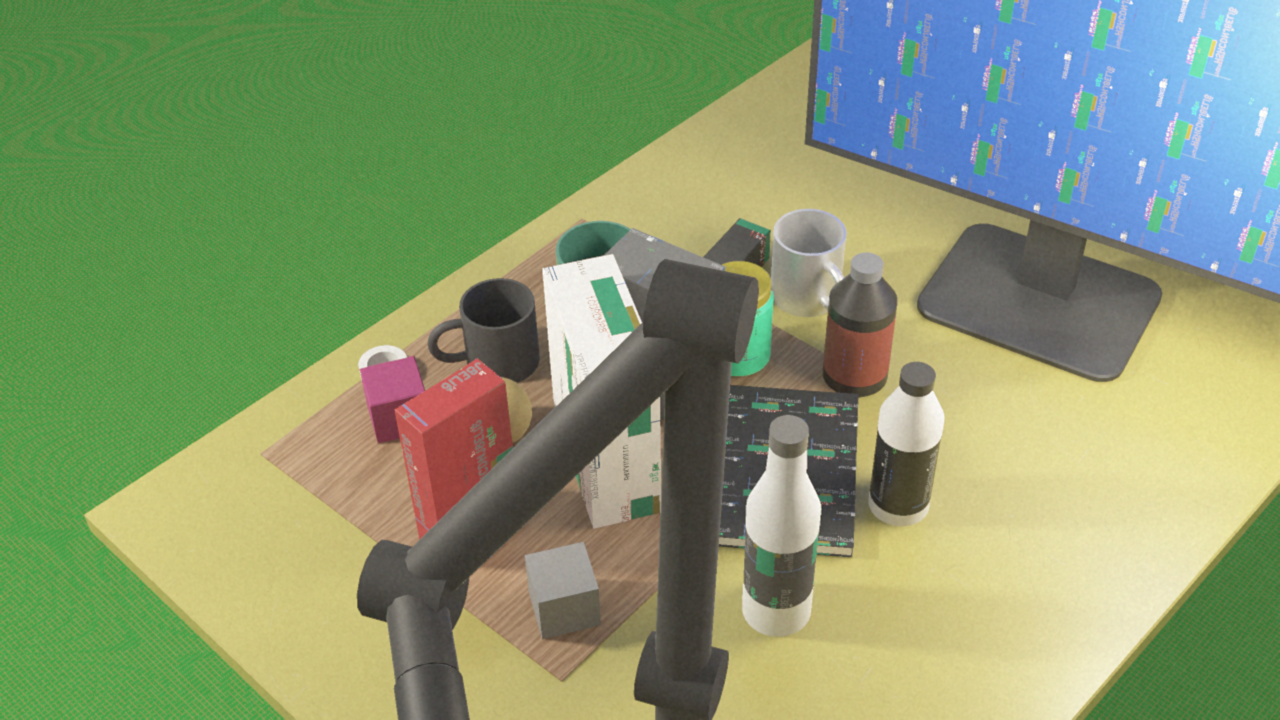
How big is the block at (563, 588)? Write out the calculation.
True span ≈ 7.3 cm
Edge pixels: (554, 548), (573, 631)
Apparent span = √((573 - 554)² + (631 - 548)²) = 85 px
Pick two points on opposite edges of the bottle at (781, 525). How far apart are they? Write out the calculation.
True span ≈ 5.8 cm
Edge pixels: (746, 522), (818, 529)
Apparent span = √((818 - 746)² + (529 - 522)²) = 72 px
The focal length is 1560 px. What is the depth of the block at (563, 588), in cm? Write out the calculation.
Distance from the camera = focal length · true span / apparent span = 1560 · 7.3 / 85 = 134.0 cm
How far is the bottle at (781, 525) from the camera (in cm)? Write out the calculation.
Distance from the camera = focal length · true span / apparent span = 1560 · 5.8 / 72 = 125.7 cm
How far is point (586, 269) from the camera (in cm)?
139.1
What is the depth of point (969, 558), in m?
1.400
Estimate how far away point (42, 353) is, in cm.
293.0
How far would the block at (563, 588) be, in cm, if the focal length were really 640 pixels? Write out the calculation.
Distance from the camera = focal length · true span / apparent span = 640 · 7.3 / 85 = 55.0 cm
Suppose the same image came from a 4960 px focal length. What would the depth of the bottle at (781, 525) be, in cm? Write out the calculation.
Distance from the camera = focal length · true span / apparent span = 4960 · 5.8 / 72 = 399.6 cm
